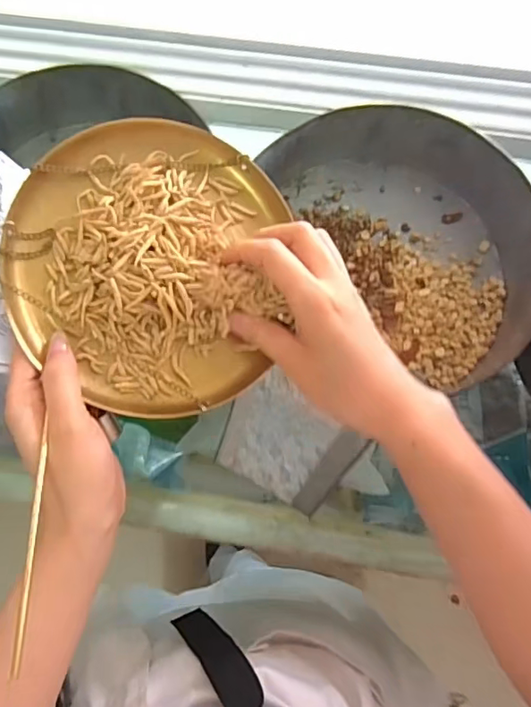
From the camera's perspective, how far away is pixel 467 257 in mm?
546

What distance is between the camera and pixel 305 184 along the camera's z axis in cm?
56.1

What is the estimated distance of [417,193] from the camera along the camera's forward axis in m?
0.565

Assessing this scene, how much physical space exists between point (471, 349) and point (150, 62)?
42.7cm

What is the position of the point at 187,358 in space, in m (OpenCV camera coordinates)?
(-0.051, 0.003, 0.333)

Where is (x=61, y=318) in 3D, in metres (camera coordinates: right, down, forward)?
(-0.124, -0.021, 0.309)

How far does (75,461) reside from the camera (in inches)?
10.85

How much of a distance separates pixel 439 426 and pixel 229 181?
199 millimetres

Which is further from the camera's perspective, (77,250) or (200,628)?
(200,628)

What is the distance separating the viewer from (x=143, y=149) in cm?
33.7

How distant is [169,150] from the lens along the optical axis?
341 millimetres

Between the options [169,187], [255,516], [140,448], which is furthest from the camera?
[140,448]

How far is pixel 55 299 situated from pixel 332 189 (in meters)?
0.342

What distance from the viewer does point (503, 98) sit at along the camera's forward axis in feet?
1.910

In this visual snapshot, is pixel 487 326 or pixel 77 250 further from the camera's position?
pixel 487 326

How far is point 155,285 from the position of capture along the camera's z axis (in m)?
0.314

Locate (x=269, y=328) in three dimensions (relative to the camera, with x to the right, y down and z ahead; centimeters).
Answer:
(0.0, -1.5, 32.7)

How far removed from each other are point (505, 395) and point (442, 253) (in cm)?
16.4

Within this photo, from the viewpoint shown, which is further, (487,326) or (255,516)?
(487,326)

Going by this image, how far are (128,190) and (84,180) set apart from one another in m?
0.032

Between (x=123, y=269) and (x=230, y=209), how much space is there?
0.286ft

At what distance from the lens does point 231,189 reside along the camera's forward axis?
0.355 metres

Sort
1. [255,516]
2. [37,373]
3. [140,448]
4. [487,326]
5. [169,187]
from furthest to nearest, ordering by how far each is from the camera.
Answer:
[140,448] > [487,326] > [255,516] > [169,187] > [37,373]
